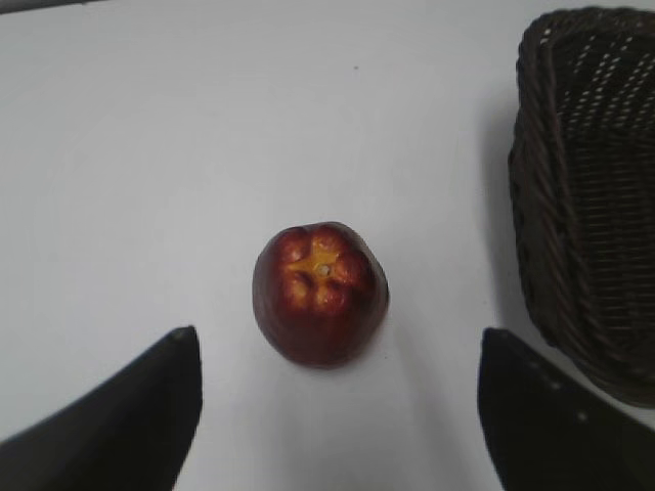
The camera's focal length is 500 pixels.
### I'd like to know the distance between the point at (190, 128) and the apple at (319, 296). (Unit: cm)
I'd say 16.1 centimetres.

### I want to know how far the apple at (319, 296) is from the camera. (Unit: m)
It's roughly 0.229 metres from the lens.

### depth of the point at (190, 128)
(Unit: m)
Somewhere near 0.327 metres.

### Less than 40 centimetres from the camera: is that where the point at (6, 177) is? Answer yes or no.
Yes.

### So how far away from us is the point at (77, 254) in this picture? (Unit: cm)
Approximately 29.8 centimetres.

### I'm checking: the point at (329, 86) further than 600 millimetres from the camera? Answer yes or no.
No.

